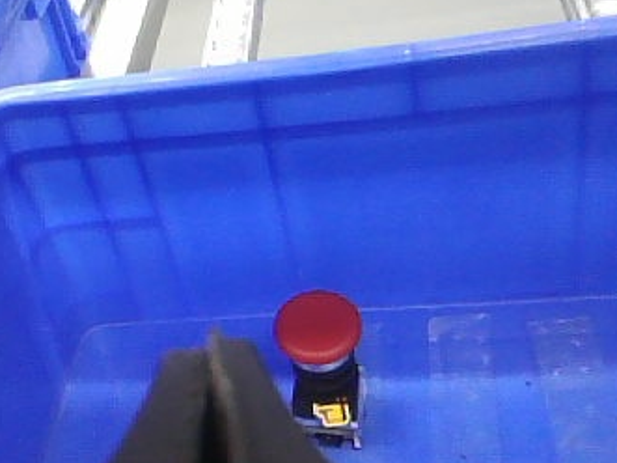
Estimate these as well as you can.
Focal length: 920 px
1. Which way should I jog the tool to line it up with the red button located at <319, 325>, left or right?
Right.
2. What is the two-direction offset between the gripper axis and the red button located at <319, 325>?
Right 5.1 centimeters / down 13.7 centimeters.
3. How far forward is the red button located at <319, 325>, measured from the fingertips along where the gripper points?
25.5 centimeters.
